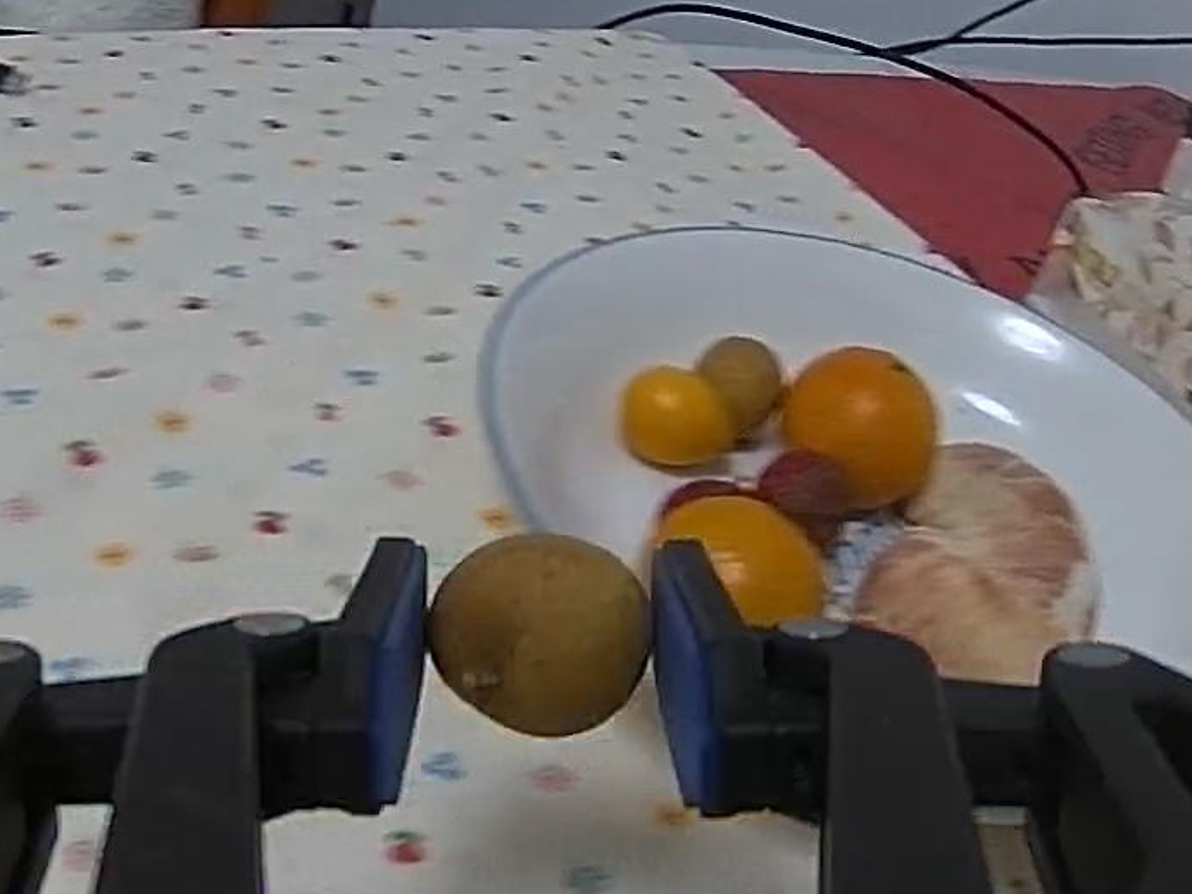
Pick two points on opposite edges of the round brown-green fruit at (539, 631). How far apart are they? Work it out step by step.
Physical span ≈ 2.3 cm
Edges: (539, 534), (539, 737)
Apparent span = 737 − 534 = 203 px
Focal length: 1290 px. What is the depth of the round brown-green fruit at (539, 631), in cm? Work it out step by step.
Distance from the camera = focal length × physical span / apparent span = 1290 × 2.3 / 203 = 14.6 cm
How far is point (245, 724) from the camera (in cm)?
8.8
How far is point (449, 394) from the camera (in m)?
0.326
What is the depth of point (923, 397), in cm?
30.4
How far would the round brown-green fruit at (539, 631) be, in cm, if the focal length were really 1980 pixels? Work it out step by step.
Distance from the camera = focal length × physical span / apparent span = 1980 × 2.3 / 203 = 22.4 cm
